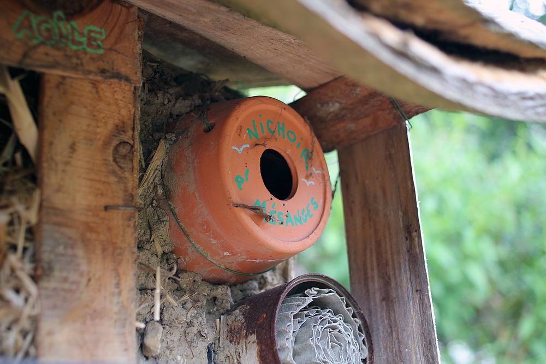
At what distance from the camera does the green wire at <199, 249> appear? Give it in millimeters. Around 530 millimetres.
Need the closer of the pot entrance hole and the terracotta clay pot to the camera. The terracotta clay pot.
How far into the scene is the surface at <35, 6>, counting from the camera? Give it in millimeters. Around 407 millimetres.
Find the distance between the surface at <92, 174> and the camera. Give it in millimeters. Around 417 millimetres.
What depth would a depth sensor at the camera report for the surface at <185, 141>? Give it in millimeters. Around 537 millimetres.
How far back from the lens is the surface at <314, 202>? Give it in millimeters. Around 570 millimetres.
